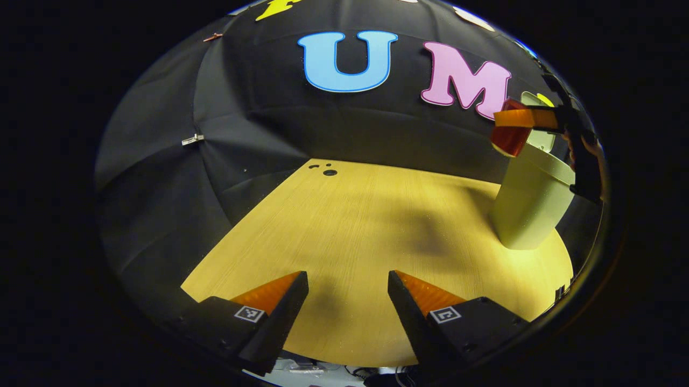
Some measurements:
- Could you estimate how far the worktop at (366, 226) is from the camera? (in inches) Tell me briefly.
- In this image, the depth of the worktop at (366, 226) is roughly 16.3 inches.
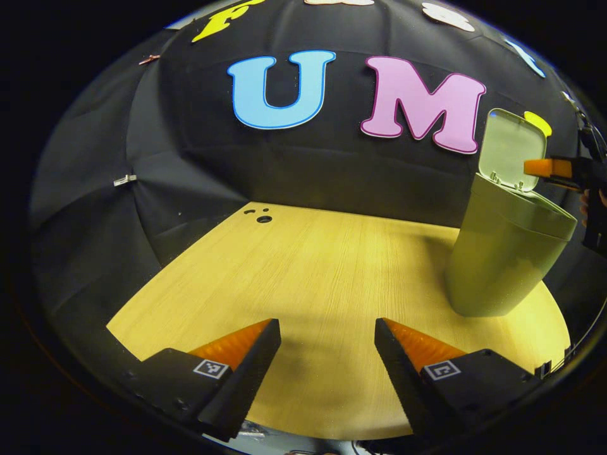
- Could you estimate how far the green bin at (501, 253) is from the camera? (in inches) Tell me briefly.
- In this image, the depth of the green bin at (501, 253) is roughly 7.9 inches.
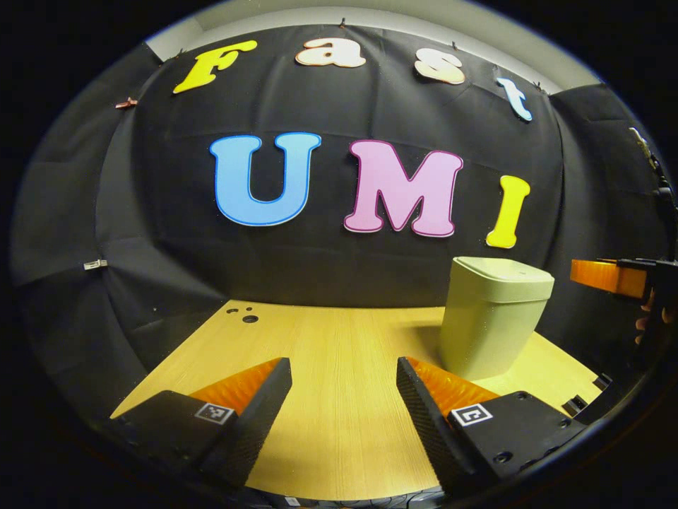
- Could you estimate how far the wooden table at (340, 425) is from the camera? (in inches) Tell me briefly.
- In this image, the depth of the wooden table at (340, 425) is roughly 12.0 inches.
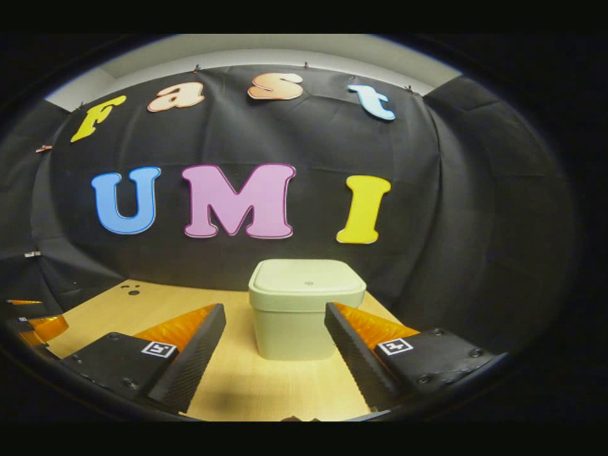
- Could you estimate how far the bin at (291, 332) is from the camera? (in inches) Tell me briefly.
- In this image, the depth of the bin at (291, 332) is roughly 12.3 inches.
